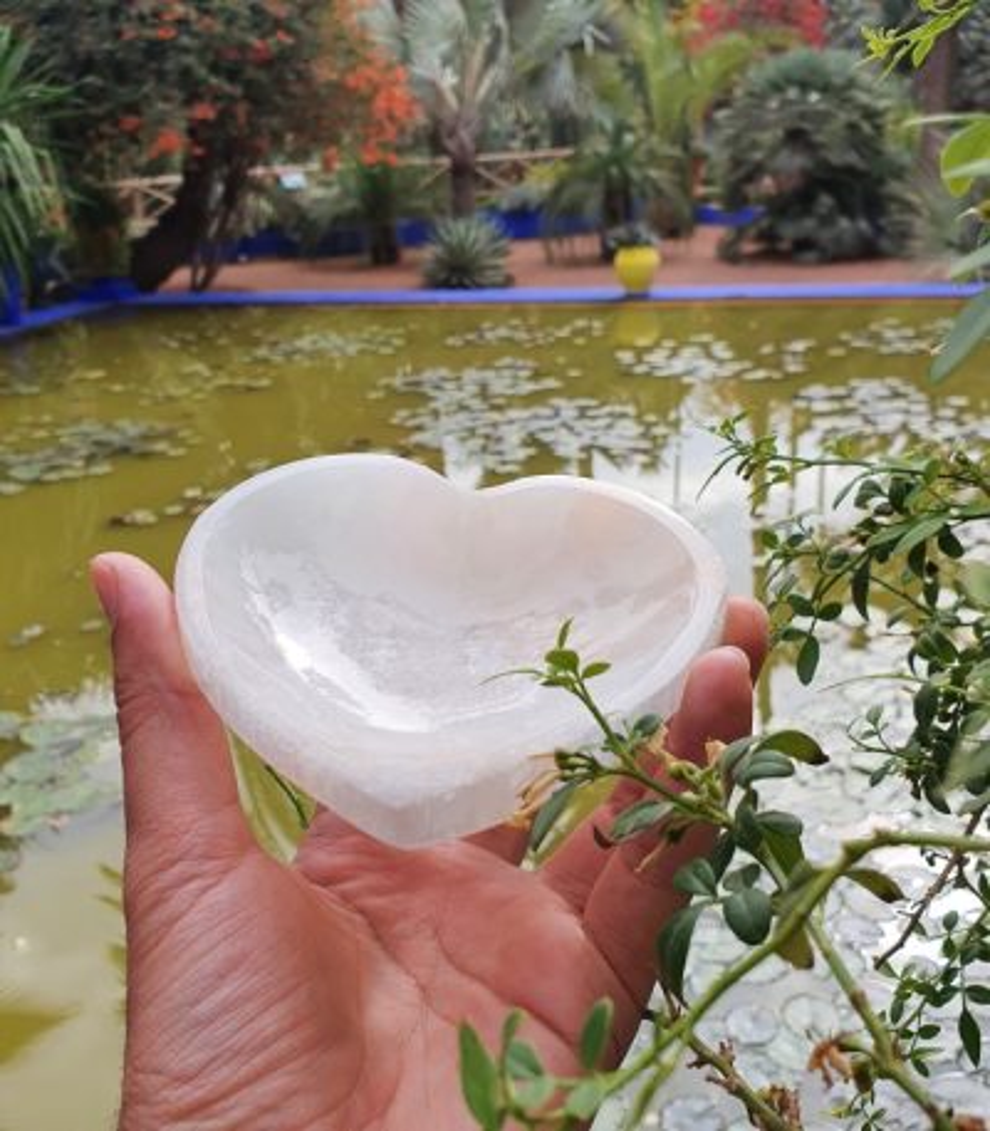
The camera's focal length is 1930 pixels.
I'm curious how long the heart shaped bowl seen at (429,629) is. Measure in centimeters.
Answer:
About 10.4 centimeters.
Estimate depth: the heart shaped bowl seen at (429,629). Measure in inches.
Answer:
About 15.4 inches.
